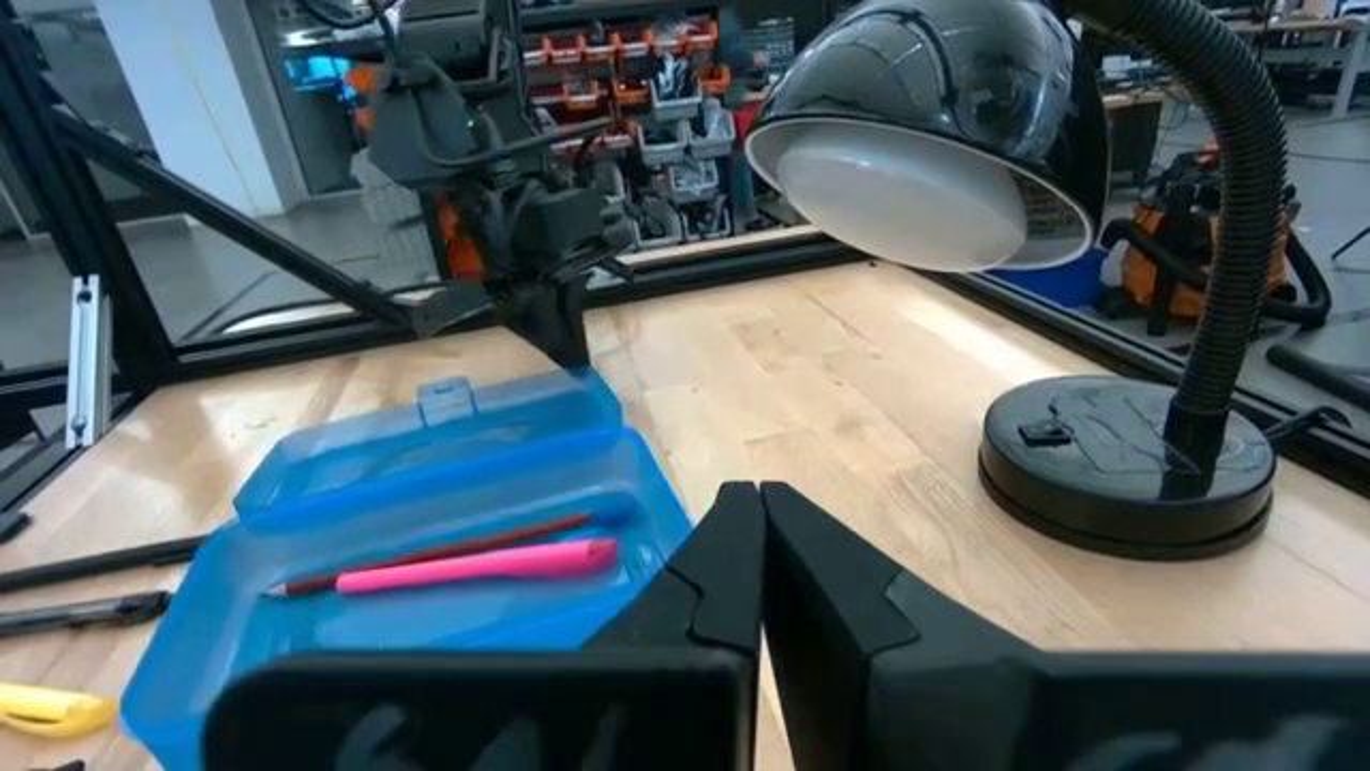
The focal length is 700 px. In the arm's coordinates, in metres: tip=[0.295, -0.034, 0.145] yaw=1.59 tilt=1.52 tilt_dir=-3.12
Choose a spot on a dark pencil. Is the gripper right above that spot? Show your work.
Dark pencil: pixel (311, 585)
Where the gripper would land: below the image
Gap right in the image: about -0.217 m
Gap up in the image: about 0.183 m
Image right, in the arm's axes = (cos(yaw), sin(yaw)) = (cos(1.59), sin(1.59)) = (-0.019, 1.000)
Image up, in the arm's axes = (-sin(yaw), cos(yaw)) = (-1.000, -0.019)
Move = gap right * image right + gap up * image up = -0.217 * (-0.019, 1.000) + 0.183 * (-1.000, -0.019) = (-0.179, -0.220) m
New position = tip + move = (0.295, -0.034) + (-0.179, -0.220) = (0.116, -0.254) m
Distance to move = sqrt((-0.179)^2 + (-0.220)^2) = 0.284 m
Lined up (within 0.02 m)? 0.284 >= 0.02, so no
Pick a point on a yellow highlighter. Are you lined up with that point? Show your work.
Yellow highlighter: pixel (50, 714)
Where the gripper would land: below the image
Gap right in the image: about -0.294 m
Gap up in the image: about 0.117 m
Image right, in the arm's axes = (cos(yaw), sin(yaw)) = (cos(1.59), sin(1.59)) = (-0.019, 1.000)
Image up, in the arm's axes = (-sin(yaw), cos(yaw)) = (-1.000, -0.019)
Move = gap right * image right + gap up * image up = -0.294 * (-0.019, 1.000) + 0.117 * (-1.000, -0.019) = (-0.111, -0.296) m
New position = tip + move = (0.295, -0.034) + (-0.111, -0.296) = (0.184, -0.330) m
Distance to move = sqrt((-0.111)^2 + (-0.296)^2) = 0.316 m
Lined up (within 0.02 m)? 0.316 >= 0.02, so no
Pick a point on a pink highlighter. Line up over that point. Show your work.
Pink highlighter: pixel (572, 557)
Where the gripper would land: below the image
Gap right in the image: about -0.084 m
Gap up in the image: about 0.183 m
Image right, in the arm's axes = (cos(yaw), sin(yaw)) = (cos(1.59), sin(1.59)) = (-0.019, 1.000)
Image up, in the arm's axes = (-sin(yaw), cos(yaw)) = (-1.000, -0.019)
Move = gap right * image right + gap up * image up = -0.084 * (-0.019, 1.000) + 0.183 * (-1.000, -0.019) = (-0.181, -0.087) m
New position = tip + move = (0.295, -0.034) + (-0.181, -0.087) = (0.114, -0.121) m
Distance to move = sqrt((-0.181)^2 + (-0.087)^2) = 0.201 m
Lined up already (within 0.02 m)? 0.201 >= 0.02, so no
